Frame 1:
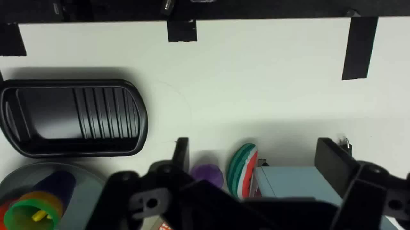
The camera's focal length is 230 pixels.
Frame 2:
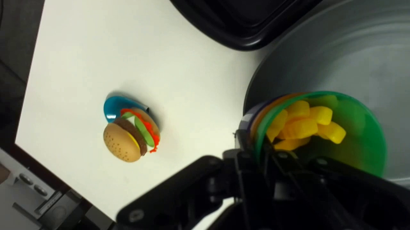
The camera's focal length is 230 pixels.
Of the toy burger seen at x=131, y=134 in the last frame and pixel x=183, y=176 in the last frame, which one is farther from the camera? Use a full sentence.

Of pixel x=183, y=176 in the last frame and the toy burger seen at x=131, y=134 in the last frame, the one farther from the camera is the toy burger seen at x=131, y=134 in the last frame.

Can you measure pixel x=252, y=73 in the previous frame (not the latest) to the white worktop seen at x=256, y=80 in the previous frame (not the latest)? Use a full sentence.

The straight-line distance between pixel x=252, y=73 in the previous frame (not the latest) and the white worktop seen at x=256, y=80 in the previous frame (not the latest) is 1.7 cm.

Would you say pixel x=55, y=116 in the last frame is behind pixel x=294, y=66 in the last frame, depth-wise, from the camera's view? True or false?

true

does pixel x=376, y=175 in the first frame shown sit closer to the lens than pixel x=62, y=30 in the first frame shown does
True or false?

true

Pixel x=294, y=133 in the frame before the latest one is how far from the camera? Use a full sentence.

The scene depth at pixel x=294, y=133 in the frame before the latest one is 49.8 cm.

